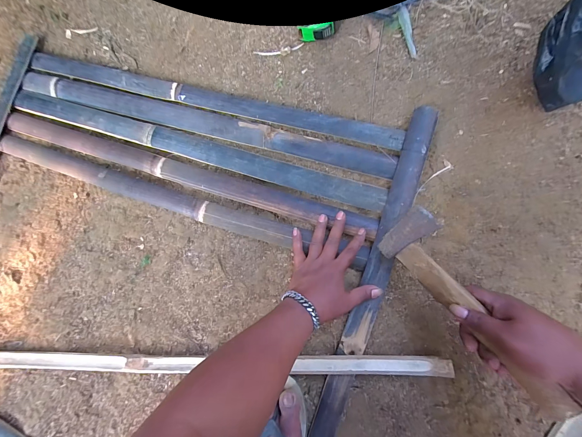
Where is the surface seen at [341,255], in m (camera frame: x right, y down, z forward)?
(0.083, 0.060, 0.422)

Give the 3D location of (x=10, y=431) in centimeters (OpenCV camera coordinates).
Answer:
(-54.9, 41.6, 50.5)

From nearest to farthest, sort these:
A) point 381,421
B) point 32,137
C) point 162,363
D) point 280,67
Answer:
point 381,421 → point 162,363 → point 280,67 → point 32,137

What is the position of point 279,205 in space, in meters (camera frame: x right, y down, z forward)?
(-0.021, -0.023, 0.467)

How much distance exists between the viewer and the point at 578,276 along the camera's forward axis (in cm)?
40.9

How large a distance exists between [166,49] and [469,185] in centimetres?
65.6

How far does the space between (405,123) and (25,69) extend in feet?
2.704

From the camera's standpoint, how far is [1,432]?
515 millimetres

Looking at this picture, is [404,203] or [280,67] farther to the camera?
[280,67]

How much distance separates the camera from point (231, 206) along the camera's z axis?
1.625ft

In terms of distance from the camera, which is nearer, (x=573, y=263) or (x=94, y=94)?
(x=573, y=263)

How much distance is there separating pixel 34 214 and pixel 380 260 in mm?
719

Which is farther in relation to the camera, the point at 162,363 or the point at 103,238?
the point at 103,238

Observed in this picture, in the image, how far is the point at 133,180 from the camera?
52.0cm

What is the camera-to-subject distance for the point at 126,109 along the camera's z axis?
530mm

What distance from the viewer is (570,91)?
1.286ft

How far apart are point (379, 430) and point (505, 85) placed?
0.617 m

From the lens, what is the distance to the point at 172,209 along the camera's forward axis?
1.654 ft

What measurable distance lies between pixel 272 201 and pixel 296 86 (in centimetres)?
23.0

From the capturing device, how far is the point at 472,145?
0.446 m

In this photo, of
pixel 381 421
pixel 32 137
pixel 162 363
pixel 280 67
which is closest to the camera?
pixel 381 421

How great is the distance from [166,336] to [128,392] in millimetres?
122

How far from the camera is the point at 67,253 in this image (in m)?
0.543
